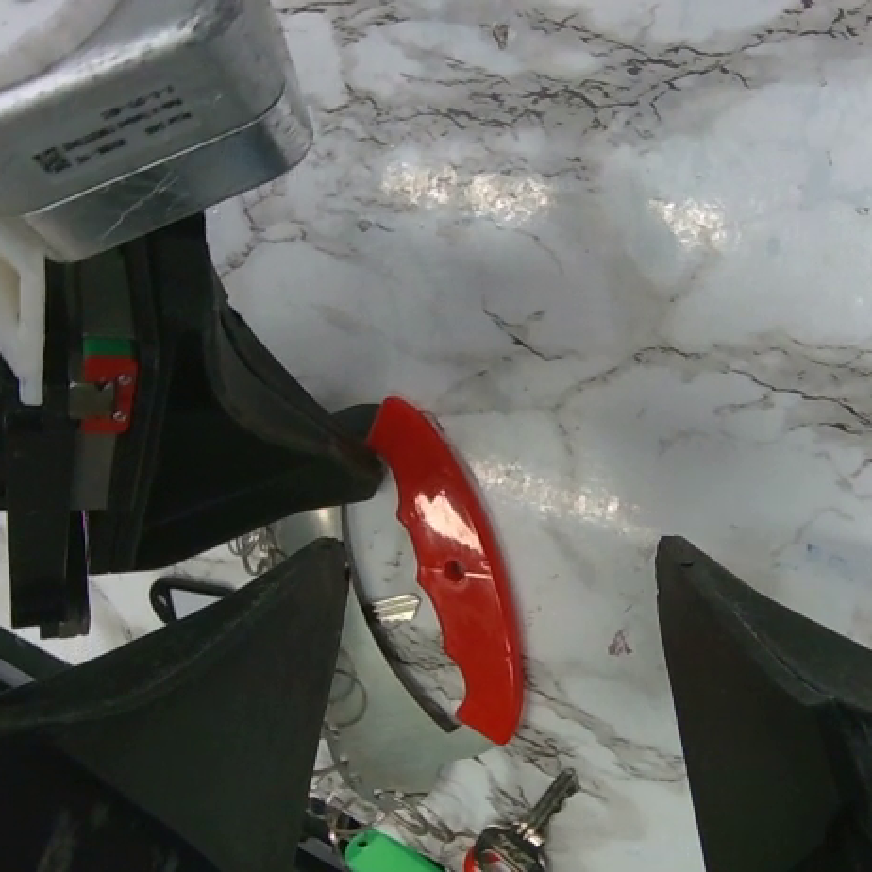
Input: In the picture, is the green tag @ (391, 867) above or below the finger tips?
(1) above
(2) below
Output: (2)
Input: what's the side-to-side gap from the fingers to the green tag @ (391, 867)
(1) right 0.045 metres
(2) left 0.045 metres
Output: (2)
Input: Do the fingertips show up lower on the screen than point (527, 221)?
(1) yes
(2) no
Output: (1)
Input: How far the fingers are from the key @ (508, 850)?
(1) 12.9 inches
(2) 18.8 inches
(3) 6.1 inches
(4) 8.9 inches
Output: (3)
